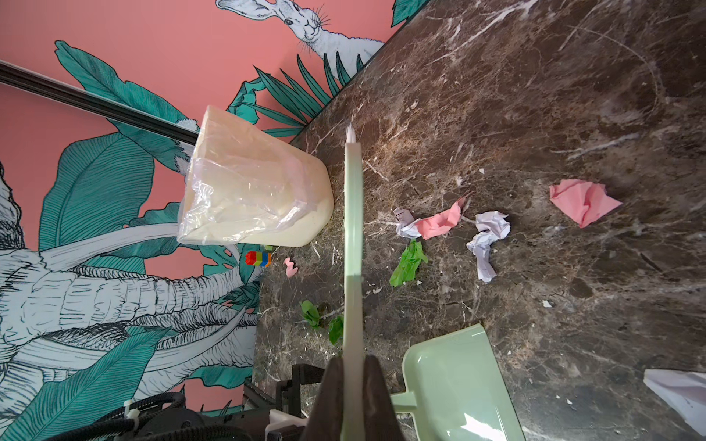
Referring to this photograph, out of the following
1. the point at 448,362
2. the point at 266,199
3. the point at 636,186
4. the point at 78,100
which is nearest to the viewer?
the point at 636,186

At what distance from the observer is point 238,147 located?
0.428m

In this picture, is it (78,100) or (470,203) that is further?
(78,100)

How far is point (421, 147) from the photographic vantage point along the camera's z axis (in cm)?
39.6

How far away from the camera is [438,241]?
34.7 cm

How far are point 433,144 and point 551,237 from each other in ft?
0.645

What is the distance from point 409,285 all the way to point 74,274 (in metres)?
0.812

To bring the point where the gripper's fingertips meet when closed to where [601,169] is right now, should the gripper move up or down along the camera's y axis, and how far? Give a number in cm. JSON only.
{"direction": "up", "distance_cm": 10.2}

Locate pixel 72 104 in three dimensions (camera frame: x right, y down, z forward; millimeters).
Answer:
(-751, -318, 669)

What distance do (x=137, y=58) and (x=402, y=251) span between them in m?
0.752

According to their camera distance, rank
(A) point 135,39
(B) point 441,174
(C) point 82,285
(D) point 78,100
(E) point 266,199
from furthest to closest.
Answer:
(D) point 78,100, (C) point 82,285, (A) point 135,39, (E) point 266,199, (B) point 441,174

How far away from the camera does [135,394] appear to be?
64.2 cm

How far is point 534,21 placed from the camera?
0.966 ft

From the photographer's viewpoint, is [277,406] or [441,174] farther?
[441,174]

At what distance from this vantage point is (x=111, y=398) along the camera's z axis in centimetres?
61.4

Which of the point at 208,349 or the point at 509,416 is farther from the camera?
the point at 208,349

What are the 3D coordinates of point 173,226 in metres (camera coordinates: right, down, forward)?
(-0.550, -0.007, 0.768)

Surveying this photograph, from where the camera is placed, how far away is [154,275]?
0.714m

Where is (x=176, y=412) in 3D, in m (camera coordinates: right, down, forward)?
(-0.151, 0.149, 0.214)

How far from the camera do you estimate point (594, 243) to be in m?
0.224

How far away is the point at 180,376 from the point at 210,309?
0.178 m

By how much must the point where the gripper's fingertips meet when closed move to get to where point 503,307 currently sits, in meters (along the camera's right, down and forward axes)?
(0.170, 0.031, 0.178)

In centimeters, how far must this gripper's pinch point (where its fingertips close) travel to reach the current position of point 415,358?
29.3

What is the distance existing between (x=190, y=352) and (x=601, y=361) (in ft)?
2.946

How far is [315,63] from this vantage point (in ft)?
1.961

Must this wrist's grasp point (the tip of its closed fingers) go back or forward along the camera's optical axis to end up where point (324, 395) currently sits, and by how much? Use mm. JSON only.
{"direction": "back", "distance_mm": 23}

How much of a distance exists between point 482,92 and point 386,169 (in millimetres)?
177
